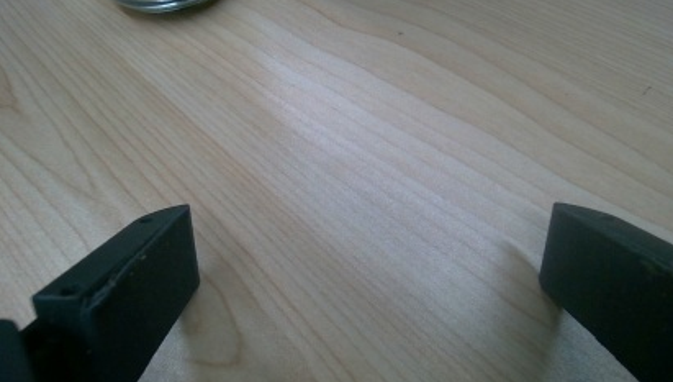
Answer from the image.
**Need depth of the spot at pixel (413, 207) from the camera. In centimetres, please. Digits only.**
12.3

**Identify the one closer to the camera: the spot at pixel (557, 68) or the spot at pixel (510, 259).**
spot at pixel (510, 259)

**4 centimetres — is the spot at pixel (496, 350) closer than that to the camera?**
no

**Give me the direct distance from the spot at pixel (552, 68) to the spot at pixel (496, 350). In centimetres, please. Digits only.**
12.3

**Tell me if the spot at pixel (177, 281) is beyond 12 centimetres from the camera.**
no

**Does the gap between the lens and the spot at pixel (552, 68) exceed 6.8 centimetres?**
yes

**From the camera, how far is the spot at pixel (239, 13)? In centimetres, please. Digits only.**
16.9

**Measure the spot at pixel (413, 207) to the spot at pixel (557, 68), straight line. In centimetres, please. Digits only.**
9.8

